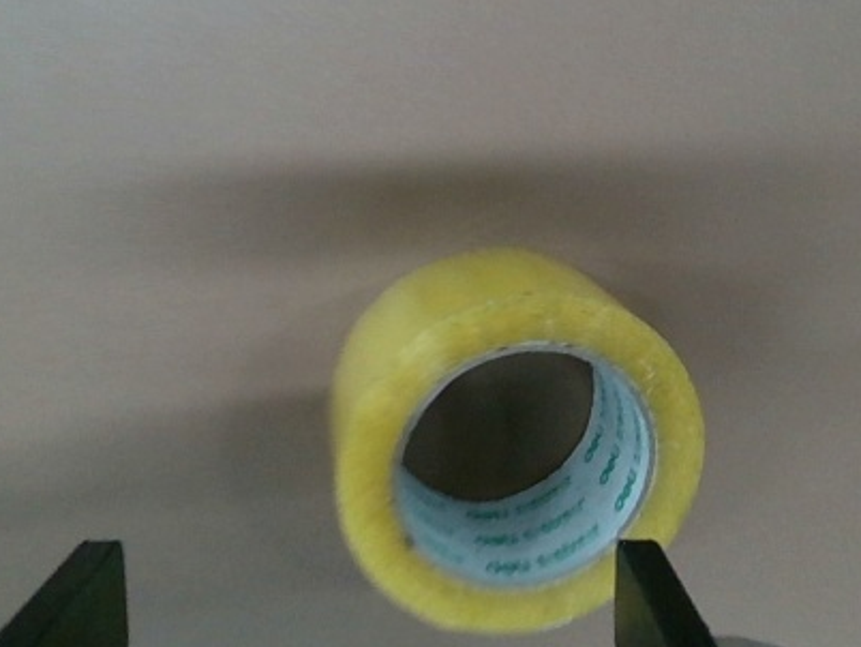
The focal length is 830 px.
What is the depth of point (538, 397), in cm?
29.3
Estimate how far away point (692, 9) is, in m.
0.269
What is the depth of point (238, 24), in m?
0.249
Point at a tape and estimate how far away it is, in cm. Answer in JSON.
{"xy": [519, 423], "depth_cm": 29.4}
